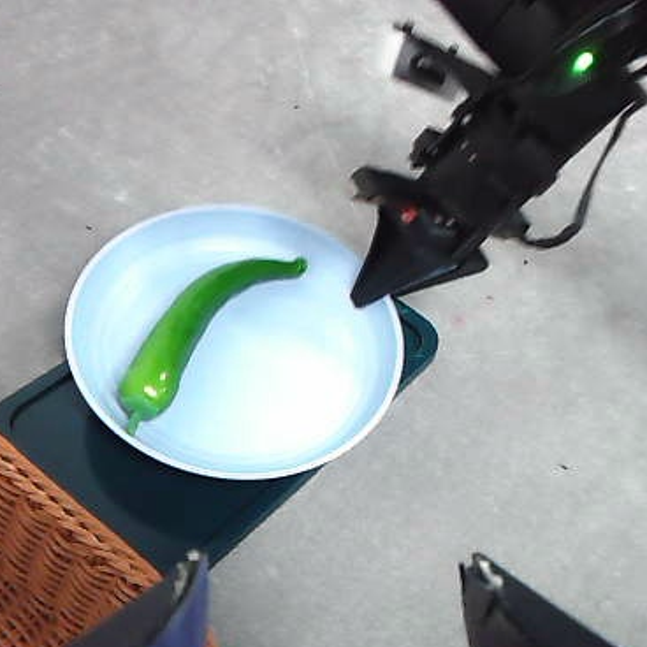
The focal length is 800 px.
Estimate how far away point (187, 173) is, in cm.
63.0
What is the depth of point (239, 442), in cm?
48.7
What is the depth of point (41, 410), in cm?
48.2
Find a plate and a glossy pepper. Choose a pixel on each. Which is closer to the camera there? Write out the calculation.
Plate: pixel (292, 375), depth ~ 52.2 cm
Glossy pepper: pixel (152, 380), depth ~ 45.7 cm
Depths: 45.7 < 52.2
Answer: glossy pepper
